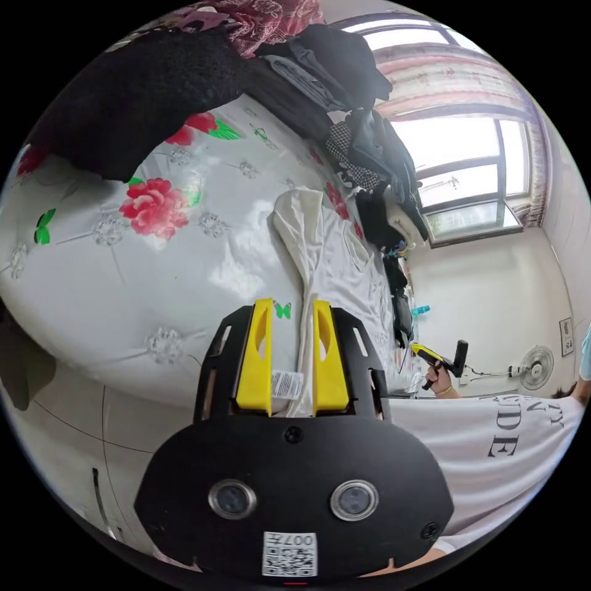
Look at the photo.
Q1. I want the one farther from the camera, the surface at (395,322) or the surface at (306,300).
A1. the surface at (395,322)

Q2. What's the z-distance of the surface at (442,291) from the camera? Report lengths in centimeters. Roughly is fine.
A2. approximately 165 cm

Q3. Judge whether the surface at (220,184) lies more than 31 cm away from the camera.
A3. no

